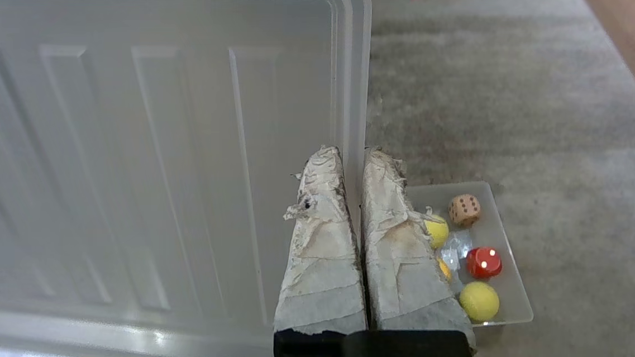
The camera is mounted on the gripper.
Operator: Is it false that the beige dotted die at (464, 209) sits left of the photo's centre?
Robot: Yes
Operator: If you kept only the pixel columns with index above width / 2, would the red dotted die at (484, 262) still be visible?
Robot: Yes
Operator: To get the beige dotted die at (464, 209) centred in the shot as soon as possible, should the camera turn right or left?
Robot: Right
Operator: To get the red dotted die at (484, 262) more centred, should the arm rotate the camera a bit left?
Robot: No
